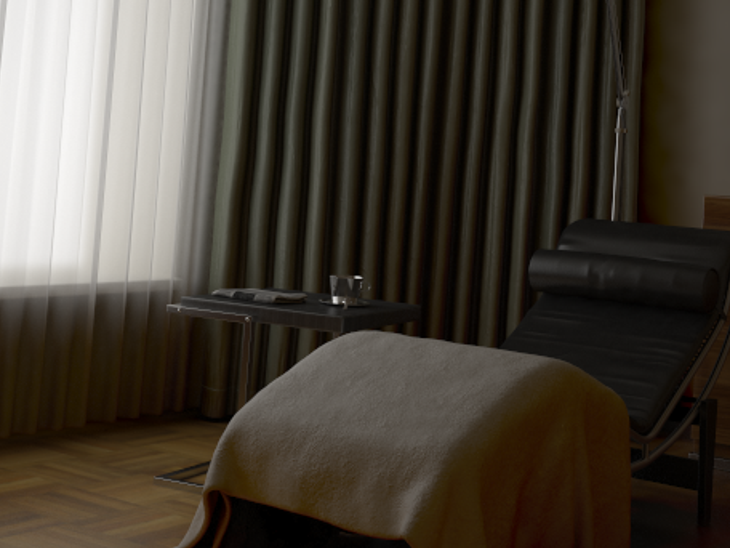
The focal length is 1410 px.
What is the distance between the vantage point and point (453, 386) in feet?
10.4

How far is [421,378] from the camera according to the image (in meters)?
3.24

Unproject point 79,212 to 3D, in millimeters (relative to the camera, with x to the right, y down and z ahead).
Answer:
(-893, -195, 4458)

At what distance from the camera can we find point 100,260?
463 centimetres

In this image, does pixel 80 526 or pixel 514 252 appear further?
pixel 514 252

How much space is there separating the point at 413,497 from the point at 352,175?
2.19 metres

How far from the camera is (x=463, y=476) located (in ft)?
9.66

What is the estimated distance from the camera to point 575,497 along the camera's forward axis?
10.8 feet

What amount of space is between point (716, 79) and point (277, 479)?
9.14 ft

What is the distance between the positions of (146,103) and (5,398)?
3.46ft

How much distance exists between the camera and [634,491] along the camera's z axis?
4391 mm

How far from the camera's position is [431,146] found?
5.07 m

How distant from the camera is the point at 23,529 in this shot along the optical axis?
3.53 m

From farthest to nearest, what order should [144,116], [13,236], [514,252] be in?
1. [514,252]
2. [144,116]
3. [13,236]

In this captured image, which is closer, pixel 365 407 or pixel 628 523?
pixel 365 407

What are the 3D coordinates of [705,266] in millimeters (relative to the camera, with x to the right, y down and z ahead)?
(968, -22, 4046)

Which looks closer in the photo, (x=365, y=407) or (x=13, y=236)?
(x=365, y=407)

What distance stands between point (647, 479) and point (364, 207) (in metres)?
1.45

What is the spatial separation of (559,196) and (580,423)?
191 centimetres

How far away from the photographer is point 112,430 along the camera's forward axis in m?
4.77

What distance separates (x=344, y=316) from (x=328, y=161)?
1.30 metres

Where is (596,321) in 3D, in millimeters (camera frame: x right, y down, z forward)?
(676, 134, 4182)

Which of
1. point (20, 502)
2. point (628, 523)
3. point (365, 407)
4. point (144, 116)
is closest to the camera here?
point (365, 407)
